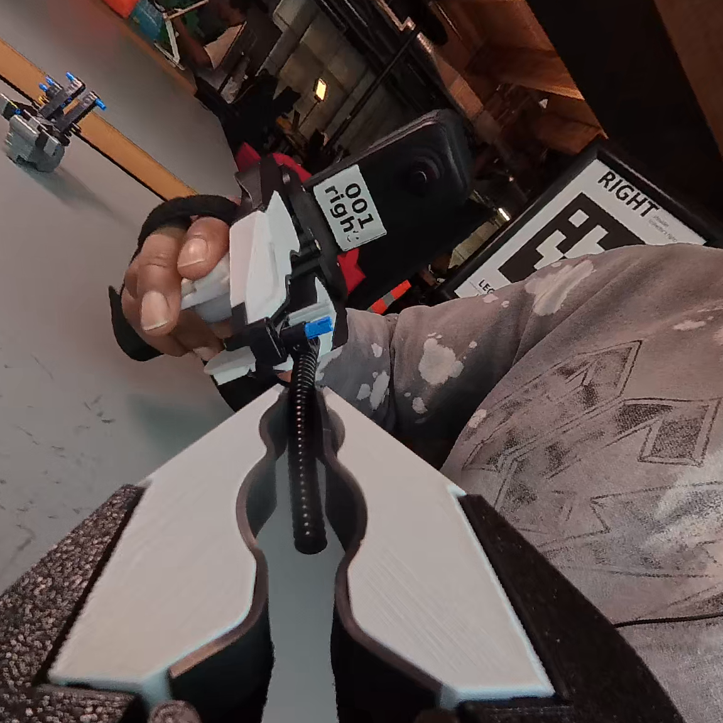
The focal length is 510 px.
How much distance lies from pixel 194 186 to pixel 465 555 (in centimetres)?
72.5

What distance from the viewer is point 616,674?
0.209 ft

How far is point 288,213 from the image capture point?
0.811ft

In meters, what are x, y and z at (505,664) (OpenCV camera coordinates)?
(0.019, 0.040, 0.063)

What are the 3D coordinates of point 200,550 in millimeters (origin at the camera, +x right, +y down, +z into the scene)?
(-26, 31, 76)

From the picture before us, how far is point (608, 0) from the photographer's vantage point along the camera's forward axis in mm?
4015

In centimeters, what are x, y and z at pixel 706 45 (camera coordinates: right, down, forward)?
(231.4, -208.7, 420.0)

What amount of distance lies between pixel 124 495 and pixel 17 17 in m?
0.853

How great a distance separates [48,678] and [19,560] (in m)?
0.150

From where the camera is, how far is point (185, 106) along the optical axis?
127.7 centimetres

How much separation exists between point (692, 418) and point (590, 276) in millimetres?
152

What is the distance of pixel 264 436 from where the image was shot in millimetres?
110

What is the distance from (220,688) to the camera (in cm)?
6.2

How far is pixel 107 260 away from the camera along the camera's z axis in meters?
0.422

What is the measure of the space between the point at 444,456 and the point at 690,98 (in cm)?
490.6

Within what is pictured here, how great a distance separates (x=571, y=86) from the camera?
17.090 feet

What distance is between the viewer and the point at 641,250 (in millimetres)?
394

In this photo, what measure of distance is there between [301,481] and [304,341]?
60 mm

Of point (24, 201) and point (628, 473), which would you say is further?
point (24, 201)
